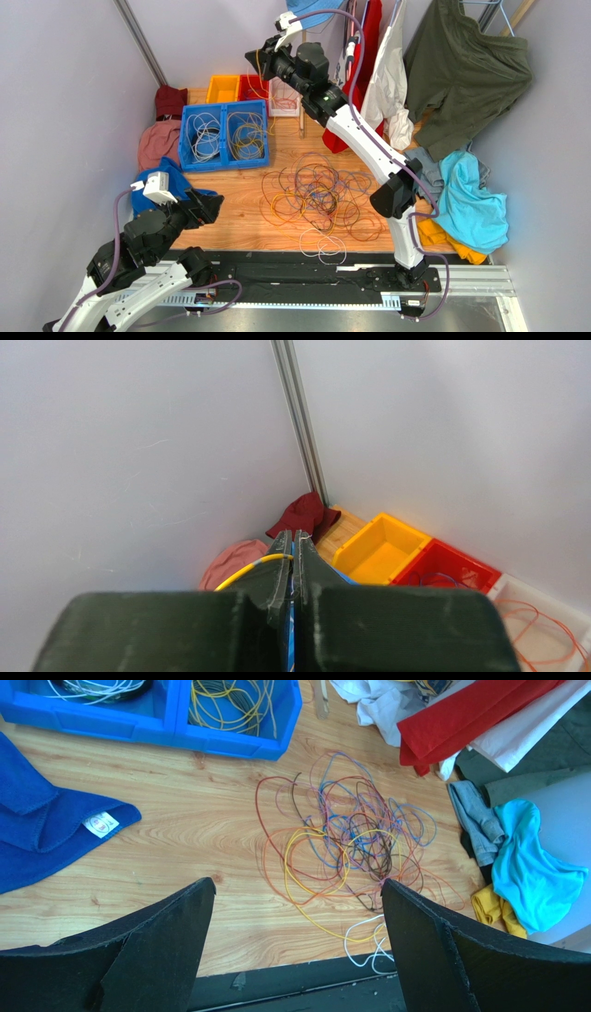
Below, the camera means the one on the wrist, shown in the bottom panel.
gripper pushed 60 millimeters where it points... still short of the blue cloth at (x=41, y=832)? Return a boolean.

true

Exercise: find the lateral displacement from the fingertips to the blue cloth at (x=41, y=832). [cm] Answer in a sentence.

Compared with the fingertips, the blue cloth at (x=41, y=832) sits off to the side by 25.7 centimeters left.

